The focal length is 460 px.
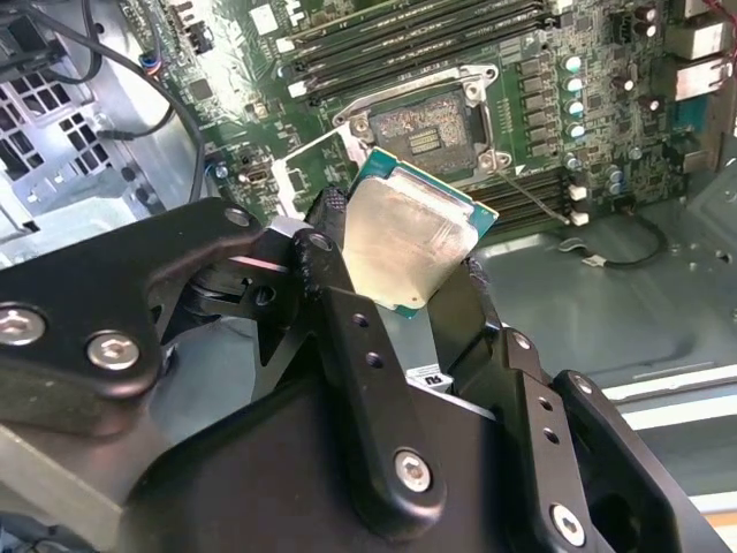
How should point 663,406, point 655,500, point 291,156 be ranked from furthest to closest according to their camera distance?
point 291,156 → point 663,406 → point 655,500

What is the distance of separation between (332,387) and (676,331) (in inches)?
8.99

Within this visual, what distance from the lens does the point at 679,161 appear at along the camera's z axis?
276mm

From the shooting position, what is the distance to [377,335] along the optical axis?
0.281 feet

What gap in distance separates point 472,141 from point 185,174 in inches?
7.83

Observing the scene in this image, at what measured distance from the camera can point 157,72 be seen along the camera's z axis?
26.9 centimetres

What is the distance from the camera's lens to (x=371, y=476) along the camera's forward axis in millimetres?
59

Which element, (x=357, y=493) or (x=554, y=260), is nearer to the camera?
(x=357, y=493)

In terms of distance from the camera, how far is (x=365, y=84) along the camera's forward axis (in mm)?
270

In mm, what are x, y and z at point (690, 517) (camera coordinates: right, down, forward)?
(59, 44, 82)

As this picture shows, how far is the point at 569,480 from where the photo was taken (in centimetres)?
7.6

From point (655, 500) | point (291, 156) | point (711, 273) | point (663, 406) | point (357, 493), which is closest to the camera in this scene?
point (357, 493)

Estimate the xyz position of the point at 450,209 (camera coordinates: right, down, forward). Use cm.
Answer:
(2.5, -2.0, 13.8)

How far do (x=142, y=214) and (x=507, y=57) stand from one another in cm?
22.2

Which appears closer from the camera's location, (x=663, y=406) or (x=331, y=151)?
(x=663, y=406)

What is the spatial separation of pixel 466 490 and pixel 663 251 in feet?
0.88

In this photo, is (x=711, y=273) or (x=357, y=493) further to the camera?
(x=711, y=273)

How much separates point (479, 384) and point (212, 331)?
298 mm

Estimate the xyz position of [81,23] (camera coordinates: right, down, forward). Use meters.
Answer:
(-0.159, -0.140, 0.252)

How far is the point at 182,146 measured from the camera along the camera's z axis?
311 mm

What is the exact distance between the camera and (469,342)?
4.98 inches

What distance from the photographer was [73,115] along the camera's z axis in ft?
0.93
